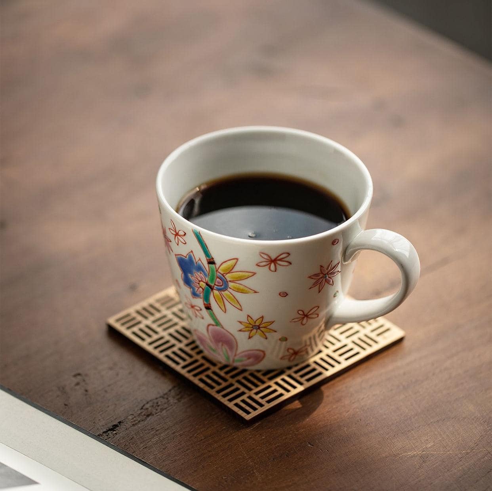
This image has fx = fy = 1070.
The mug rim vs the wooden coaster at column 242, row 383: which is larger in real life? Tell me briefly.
In real life, the wooden coaster.
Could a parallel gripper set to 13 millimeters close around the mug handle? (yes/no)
No
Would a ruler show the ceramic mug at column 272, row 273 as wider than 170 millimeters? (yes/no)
No
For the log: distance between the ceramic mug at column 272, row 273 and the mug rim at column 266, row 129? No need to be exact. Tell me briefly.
Around 82 millimeters.
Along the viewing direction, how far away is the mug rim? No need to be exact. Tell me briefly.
The depth is 465 millimeters.
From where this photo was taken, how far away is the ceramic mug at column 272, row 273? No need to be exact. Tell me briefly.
Its depth is about 410 millimeters.
